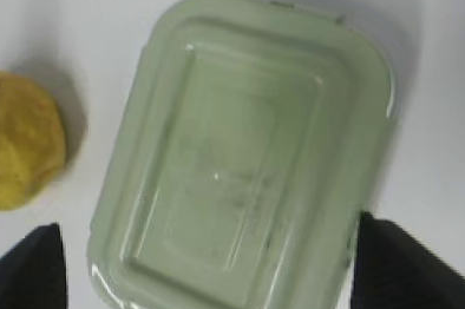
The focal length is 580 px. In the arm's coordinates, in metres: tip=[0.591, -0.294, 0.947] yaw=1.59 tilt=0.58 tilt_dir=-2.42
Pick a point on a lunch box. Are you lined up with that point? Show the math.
Lunch box: at (237, 175)
Where the gripper would land: (306, 213)
Error right in the picture ≈ -0.026 m
Error up in the picture ≈ 0.012 m
Picture right, in the arm's axes = (cos(yaw), sin(yaw)) = (cos(1.59), sin(1.59)) = (-0.019, 1.000)
Picture up, in the arm's axes = (-sin(yaw), cos(yaw)) = (-1.000, -0.019)
Move = error right · picture right + error up · picture up = -0.026 · (-0.019, 1.000) + 0.012 · (-1.000, -0.019) = (-0.012, -0.026) m
Goal = tip + move = (0.591, -0.294) + (-0.012, -0.026) = (0.579, -0.320) m
Distance to move = √((-0.012)² + (-0.026)²) = 0.029 m
Lined up (within 0.02 m)? 0.029 ≥ 0.02, so no
